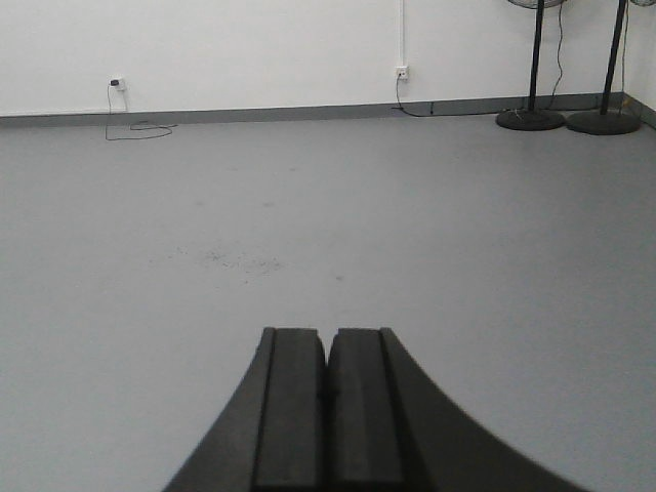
Point [130, 99]: how much farther than point [524, 58] (meters)?
0.59 m
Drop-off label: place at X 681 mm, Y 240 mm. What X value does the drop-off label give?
The label gives an X value of 681 mm.
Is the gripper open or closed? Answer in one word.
Closed
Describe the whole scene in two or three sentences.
A dark two-fingered gripper points out over a wide, mostly empty grey floor with some dark specks on it. At the far side is a white wall with a grey baseboard, outlets and some cables. Two black stands with round bases are near the right corner.
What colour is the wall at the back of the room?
White
